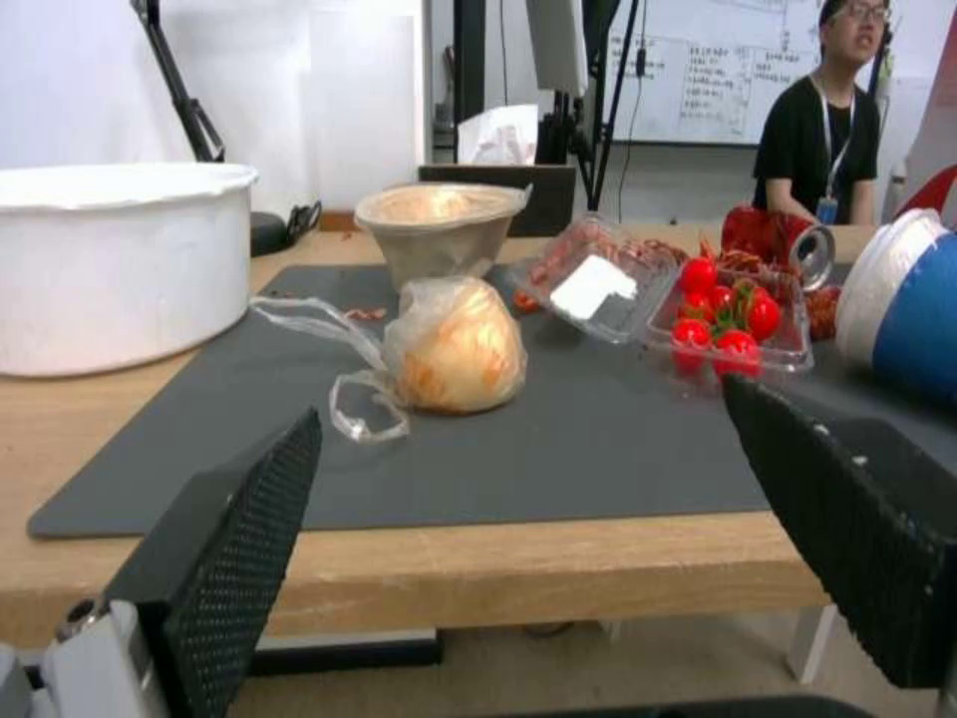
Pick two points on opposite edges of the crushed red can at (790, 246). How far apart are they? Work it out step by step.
Actual span ≈ 12.8 cm
Endpoints: (728, 215), (832, 267)
Span in pixels = √((832 - 728)² + (267 - 215)²) = 116 px
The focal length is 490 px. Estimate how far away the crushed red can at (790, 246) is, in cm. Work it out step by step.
Depth = focal length × actual span / span in pixels = 490 × 12.8 / 116 = 54.1 cm
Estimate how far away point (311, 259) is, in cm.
59.9
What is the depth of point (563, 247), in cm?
44.8
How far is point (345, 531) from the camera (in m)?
0.21
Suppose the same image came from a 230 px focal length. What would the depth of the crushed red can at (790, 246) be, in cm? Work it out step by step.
Depth = focal length × actual span / span in pixels = 230 × 12.8 / 116 = 25.4 cm
